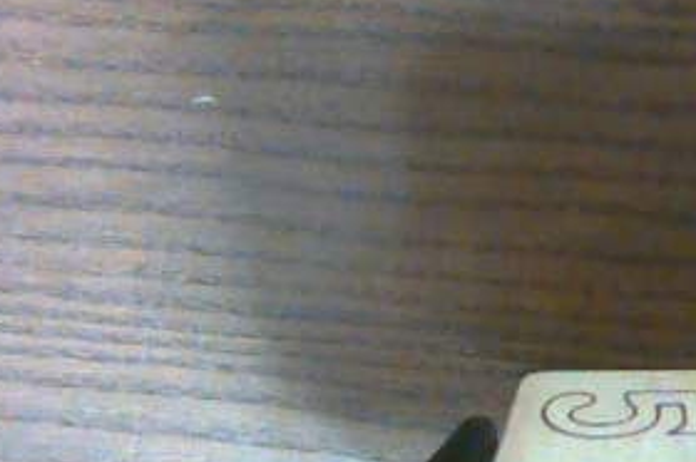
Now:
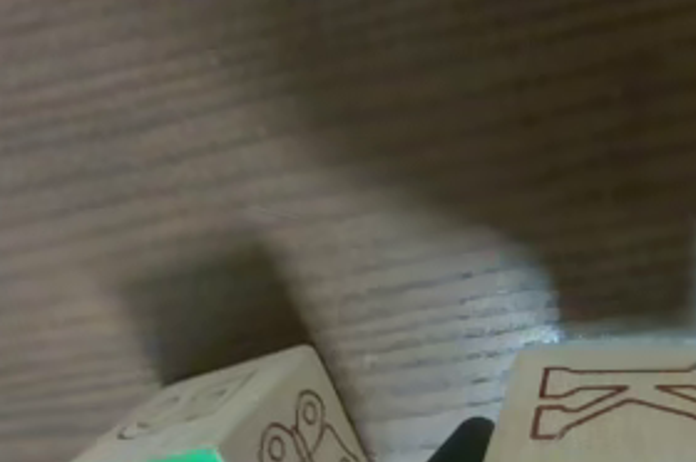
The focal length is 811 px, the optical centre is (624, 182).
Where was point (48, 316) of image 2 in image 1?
[394, 258]
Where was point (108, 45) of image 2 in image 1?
out of view
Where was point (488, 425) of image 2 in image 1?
on the gripper
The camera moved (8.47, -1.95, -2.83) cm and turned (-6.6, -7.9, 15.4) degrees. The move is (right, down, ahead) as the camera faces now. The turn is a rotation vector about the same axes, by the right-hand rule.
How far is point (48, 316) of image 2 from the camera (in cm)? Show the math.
Match in image 1: (394, 258)
Lens distortion: too large to triangulate
Estimated depth: about 13.6 cm
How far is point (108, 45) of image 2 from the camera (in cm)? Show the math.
Match in image 1: out of view, so can't triangulate
Estimated depth: about 12.3 cm
